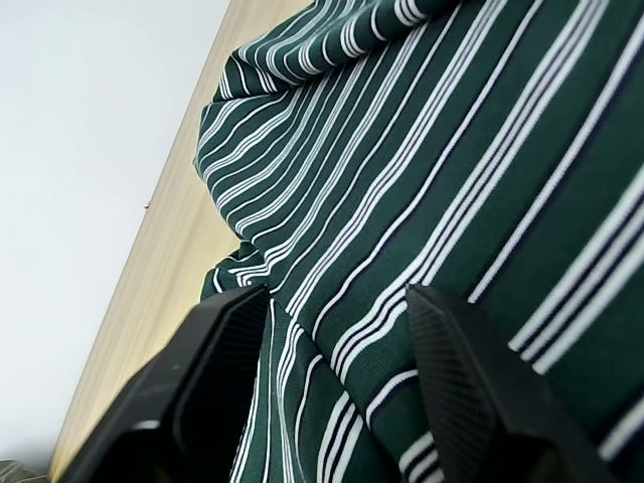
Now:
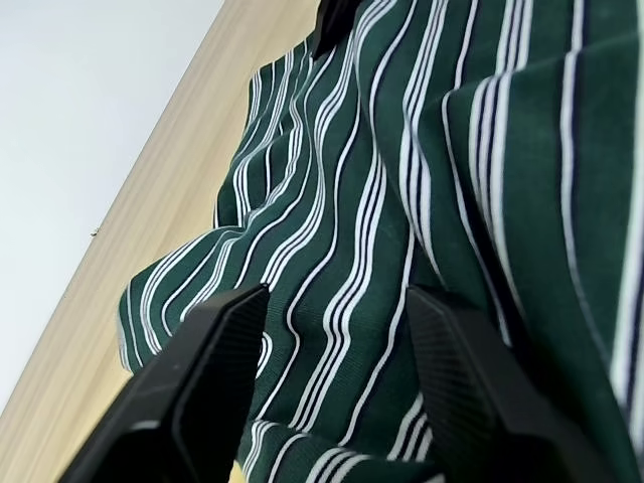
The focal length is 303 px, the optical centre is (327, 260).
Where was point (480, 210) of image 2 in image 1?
moved
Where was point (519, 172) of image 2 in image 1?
moved
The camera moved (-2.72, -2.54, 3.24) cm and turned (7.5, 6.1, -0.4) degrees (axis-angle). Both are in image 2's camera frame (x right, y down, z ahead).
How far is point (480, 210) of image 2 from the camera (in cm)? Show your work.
Same point in image 1: it moved, so can't triangulate
Estimated depth ≈ 8.6 cm
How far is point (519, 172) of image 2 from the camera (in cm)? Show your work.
Same point in image 1: it moved, so can't triangulate
Estimated depth ≈ 7.8 cm
